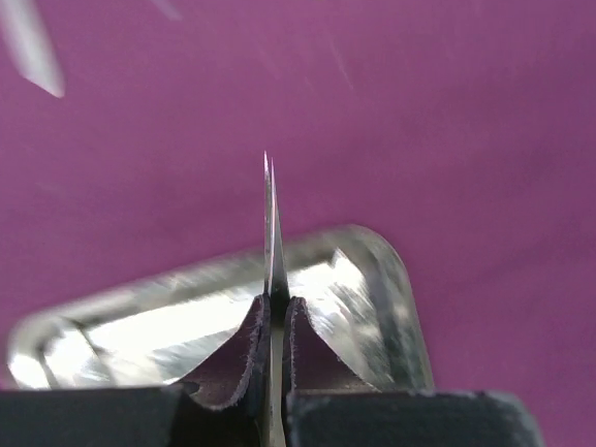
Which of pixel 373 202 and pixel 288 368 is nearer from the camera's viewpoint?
pixel 288 368

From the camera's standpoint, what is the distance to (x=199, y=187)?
0.724ft

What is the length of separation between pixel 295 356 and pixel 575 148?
20.4 cm

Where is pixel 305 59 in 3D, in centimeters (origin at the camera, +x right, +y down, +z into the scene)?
(0.4, -8.3, 20.5)

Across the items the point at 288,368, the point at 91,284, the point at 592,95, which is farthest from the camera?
the point at 91,284

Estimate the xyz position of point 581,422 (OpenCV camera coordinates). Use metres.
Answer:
(0.181, 0.127, 0.247)

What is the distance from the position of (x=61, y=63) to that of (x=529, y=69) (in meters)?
0.239

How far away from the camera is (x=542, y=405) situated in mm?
245

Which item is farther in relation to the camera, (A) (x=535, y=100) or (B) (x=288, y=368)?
(A) (x=535, y=100)

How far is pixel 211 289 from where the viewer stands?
23.3 centimetres

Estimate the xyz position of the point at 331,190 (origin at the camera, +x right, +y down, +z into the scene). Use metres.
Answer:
(0.018, -0.018, 0.218)

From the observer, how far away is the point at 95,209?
8.85 inches

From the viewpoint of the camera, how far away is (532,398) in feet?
0.801

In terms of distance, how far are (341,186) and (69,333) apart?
0.604 feet

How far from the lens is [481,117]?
0.682 ft

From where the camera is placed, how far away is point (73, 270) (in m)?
0.233

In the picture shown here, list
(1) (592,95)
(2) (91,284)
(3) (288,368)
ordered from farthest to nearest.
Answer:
1. (2) (91,284)
2. (1) (592,95)
3. (3) (288,368)

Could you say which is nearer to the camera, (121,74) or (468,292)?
(121,74)

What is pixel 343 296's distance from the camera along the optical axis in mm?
231

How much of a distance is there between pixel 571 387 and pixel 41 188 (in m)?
0.335

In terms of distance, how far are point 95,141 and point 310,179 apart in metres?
0.116

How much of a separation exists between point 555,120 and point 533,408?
0.176 m

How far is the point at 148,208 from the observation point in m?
0.224
